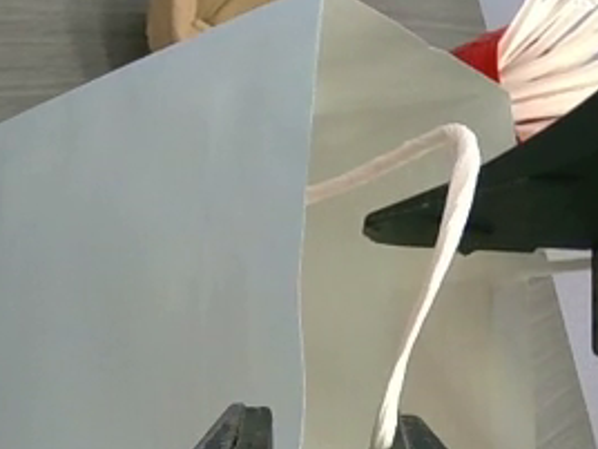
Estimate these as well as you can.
> Tell which is farther away: pixel 282,135 or pixel 3,21. Answer in a sentence.
Pixel 3,21, it's more distant.
> Is pixel 561,36 nearer to the camera than pixel 199,177, or the other way round? Tell me briefly.
Pixel 199,177, it seems.
> Distance from pixel 255,387 to pixel 282,135? Use centimetres. Answer in a sentence.
It's about 6 cm.
> Tell me the distance from the viewpoint to pixel 255,387. Use centimetres. Answer in a sentence.
Its depth is about 21 cm.
> Checking: how far is pixel 561,36 from pixel 3,21? Use centimetres. Tell me briefly.
Looks like 37 cm.
> Report the depth value at pixel 92,441. Use centimetres. Tell me briefly.
Approximately 24 cm.
> Depth estimate for pixel 581,182, please. Use centimetres. Answer in a sentence.
It's roughly 25 cm from the lens.
> Next, the distance between pixel 581,182 and pixel 199,177. Use centimetres. Tell me briefly.
Estimated: 11 cm.
